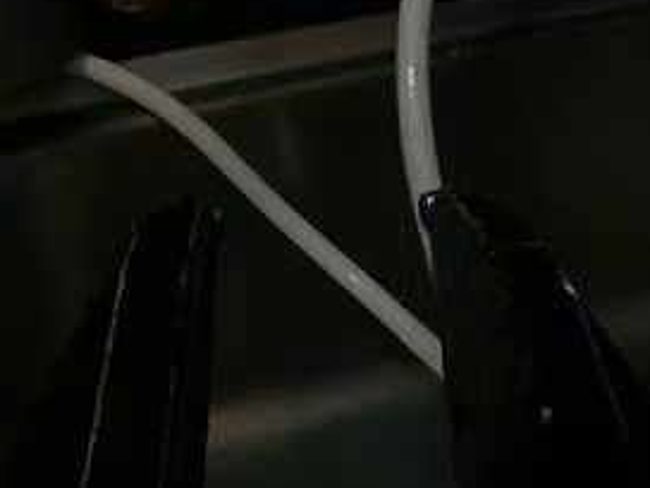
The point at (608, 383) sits 8.0 centimeters from the camera.
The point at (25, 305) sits 34.9 centimeters from the camera.
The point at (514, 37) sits 42.8 centimeters from the camera.
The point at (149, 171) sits 39.8 centimeters from the camera.
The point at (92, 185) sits 38.6 centimeters from the camera.
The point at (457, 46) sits 42.1 centimeters from the camera.
